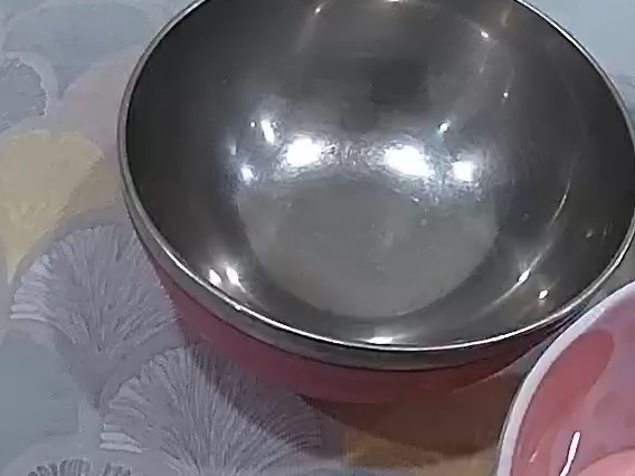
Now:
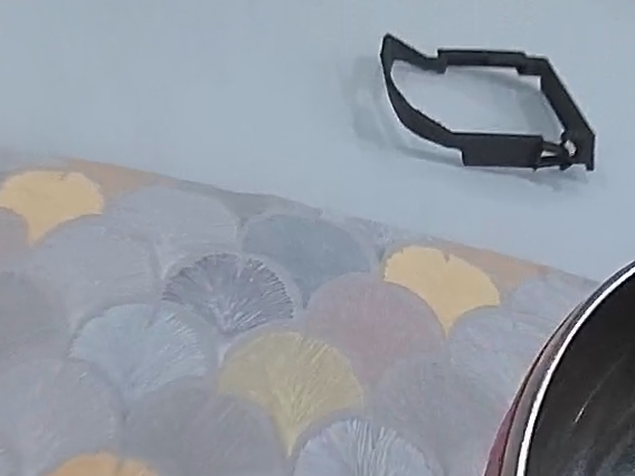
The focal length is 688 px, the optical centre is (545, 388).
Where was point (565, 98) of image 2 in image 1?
out of view
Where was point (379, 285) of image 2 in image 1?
hidden
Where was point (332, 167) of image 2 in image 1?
out of view
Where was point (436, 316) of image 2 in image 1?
hidden
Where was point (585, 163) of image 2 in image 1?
out of view
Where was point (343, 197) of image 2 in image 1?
out of view
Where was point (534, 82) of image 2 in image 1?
out of view
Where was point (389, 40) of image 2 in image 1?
out of view
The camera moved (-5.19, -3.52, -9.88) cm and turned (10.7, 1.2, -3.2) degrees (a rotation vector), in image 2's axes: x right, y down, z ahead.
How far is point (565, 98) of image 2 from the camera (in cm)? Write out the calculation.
Match in image 1: out of view, so can't triangulate
Depth ≈ 43.4 cm
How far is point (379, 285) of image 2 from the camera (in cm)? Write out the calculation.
Match in image 1: hidden, so can't triangulate
Depth ≈ 29.8 cm
